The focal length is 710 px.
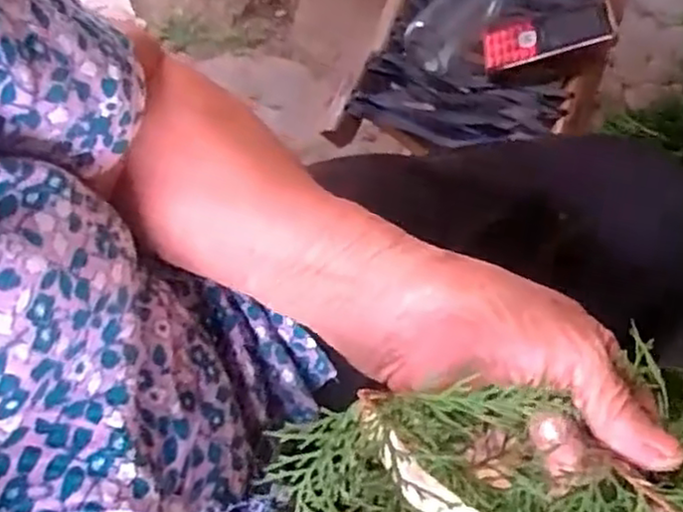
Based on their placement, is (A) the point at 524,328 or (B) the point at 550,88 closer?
(A) the point at 524,328

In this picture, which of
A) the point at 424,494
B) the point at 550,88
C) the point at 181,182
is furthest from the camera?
the point at 550,88

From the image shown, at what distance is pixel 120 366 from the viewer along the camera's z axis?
0.286m

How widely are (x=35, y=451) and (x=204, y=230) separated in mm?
103

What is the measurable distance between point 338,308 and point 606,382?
10.9 centimetres

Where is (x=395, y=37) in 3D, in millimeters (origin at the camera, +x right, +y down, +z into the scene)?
(55, -215, 689)

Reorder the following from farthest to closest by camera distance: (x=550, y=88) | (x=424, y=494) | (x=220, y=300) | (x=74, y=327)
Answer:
(x=550, y=88) > (x=220, y=300) > (x=74, y=327) > (x=424, y=494)

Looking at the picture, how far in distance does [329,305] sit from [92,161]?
108mm

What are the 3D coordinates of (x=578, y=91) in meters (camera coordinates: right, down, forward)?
(0.216, -0.150, 0.614)

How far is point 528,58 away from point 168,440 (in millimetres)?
481

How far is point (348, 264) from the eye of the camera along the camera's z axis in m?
0.291

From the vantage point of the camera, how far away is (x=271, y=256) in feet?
1.000

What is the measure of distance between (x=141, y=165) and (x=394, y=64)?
415 mm

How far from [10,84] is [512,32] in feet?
1.670

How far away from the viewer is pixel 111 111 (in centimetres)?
29.2

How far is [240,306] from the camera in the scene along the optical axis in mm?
380

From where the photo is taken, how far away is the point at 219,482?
319mm

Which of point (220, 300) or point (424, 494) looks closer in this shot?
point (424, 494)

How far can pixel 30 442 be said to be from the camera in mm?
263

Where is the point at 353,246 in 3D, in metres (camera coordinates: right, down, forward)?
(0.006, -0.004, 0.291)

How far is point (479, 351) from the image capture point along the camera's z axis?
26.1 cm

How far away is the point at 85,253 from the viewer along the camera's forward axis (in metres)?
0.274
